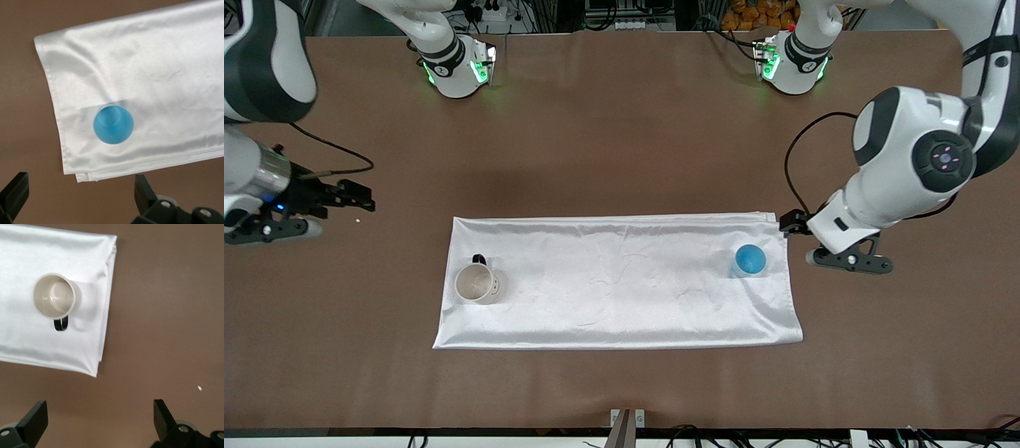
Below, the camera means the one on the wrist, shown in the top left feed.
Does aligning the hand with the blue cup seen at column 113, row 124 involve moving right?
Yes
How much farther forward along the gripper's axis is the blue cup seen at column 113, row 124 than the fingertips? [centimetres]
Approx. 24.4 centimetres
